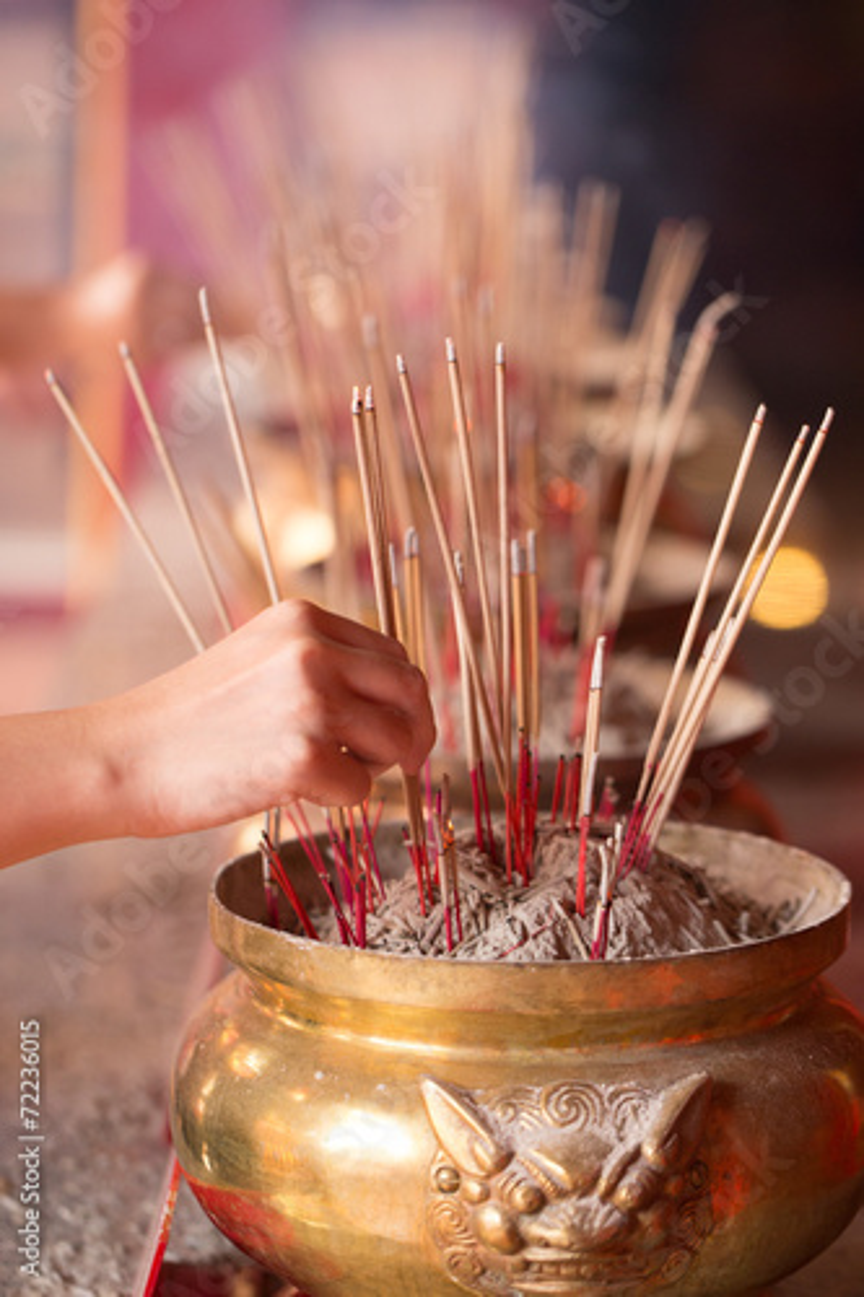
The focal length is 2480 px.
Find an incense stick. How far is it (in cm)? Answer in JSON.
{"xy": [382, 577], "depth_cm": 92.5}
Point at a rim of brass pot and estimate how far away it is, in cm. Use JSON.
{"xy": [553, 987], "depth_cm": 83.5}
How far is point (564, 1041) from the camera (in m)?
0.847
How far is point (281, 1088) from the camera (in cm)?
87.9
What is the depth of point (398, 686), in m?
0.859
